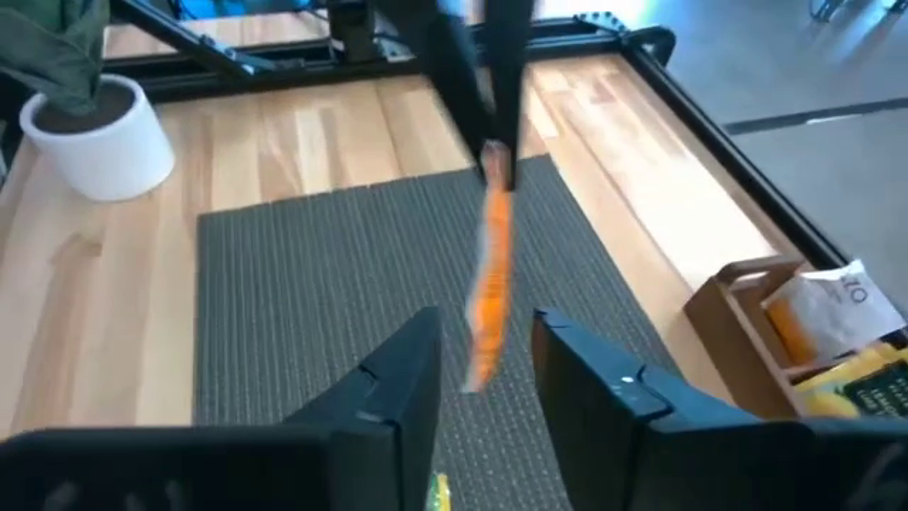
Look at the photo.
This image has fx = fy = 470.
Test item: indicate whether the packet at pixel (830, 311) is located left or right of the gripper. right
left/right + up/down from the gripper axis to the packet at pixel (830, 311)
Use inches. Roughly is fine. right by 10; down by 4
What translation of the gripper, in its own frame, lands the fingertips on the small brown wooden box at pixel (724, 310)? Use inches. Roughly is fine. right by 8; down by 4; forward by 9
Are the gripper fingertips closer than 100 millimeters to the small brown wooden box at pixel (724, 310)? No
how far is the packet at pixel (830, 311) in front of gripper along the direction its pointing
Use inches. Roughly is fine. 8
